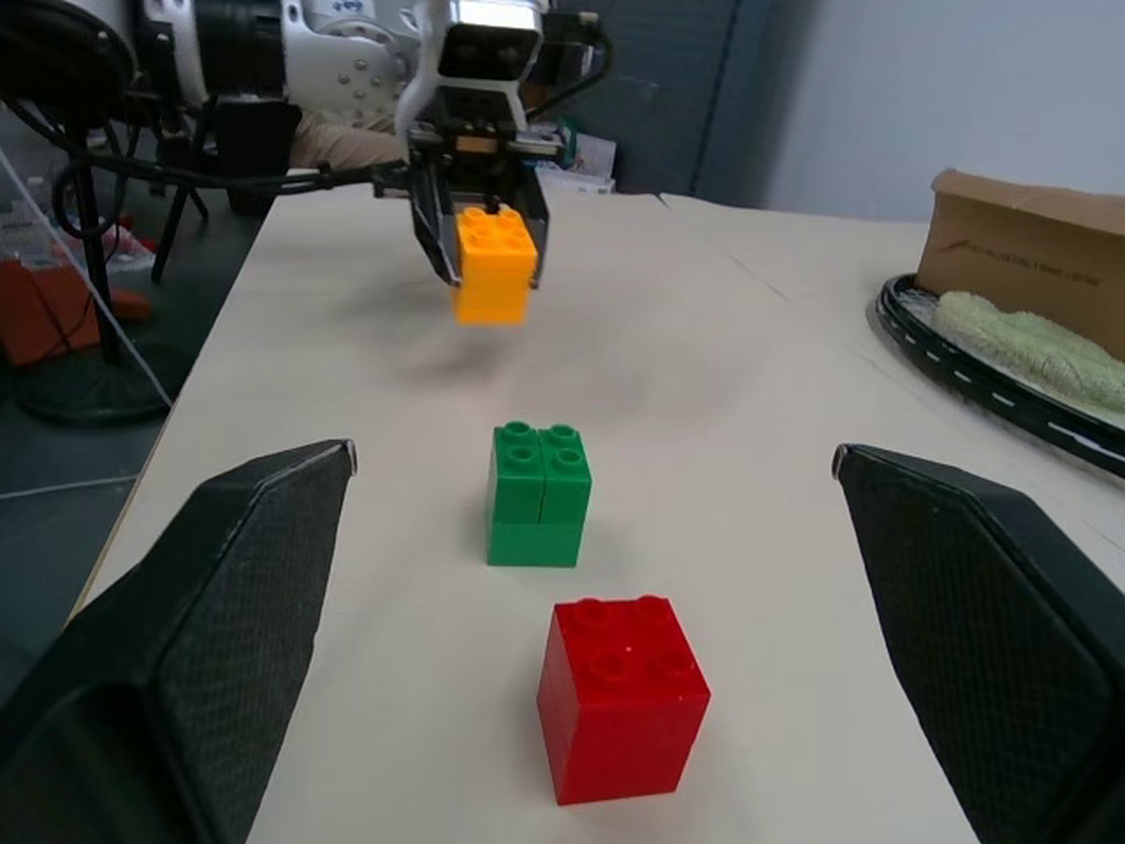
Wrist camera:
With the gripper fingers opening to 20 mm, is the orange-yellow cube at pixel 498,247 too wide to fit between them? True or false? True.
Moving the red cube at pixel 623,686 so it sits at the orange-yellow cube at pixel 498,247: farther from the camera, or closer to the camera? Farther.
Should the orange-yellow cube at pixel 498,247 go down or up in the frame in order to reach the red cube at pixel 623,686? Down.
